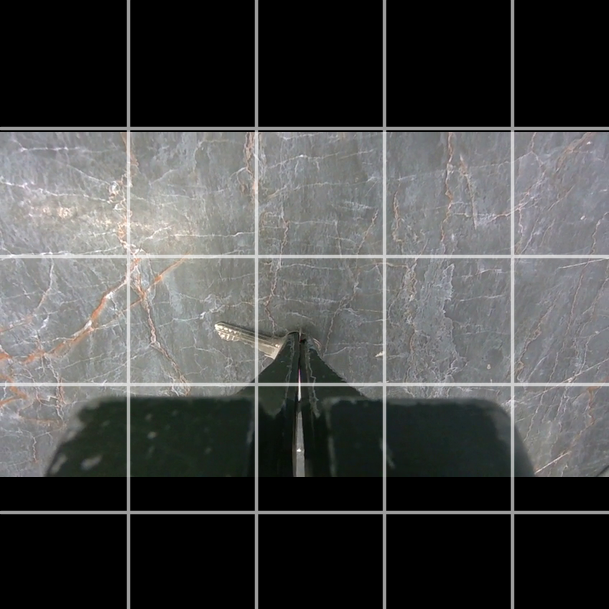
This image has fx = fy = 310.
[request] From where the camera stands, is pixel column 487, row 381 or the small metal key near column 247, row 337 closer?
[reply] the small metal key near column 247, row 337
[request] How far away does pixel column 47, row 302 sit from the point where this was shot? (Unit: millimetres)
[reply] 134 mm
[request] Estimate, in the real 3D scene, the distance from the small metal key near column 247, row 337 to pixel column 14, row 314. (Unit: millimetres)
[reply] 100 mm
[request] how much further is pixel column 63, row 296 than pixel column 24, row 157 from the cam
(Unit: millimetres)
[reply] 21 mm
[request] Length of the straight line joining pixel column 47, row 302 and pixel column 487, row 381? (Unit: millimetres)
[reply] 242 mm
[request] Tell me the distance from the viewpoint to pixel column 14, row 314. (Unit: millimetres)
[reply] 133 mm
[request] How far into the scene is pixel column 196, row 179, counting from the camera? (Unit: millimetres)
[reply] 125 mm
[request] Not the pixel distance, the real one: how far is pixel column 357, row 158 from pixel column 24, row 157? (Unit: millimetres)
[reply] 127 mm
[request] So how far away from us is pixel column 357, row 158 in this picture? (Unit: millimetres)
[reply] 132 mm
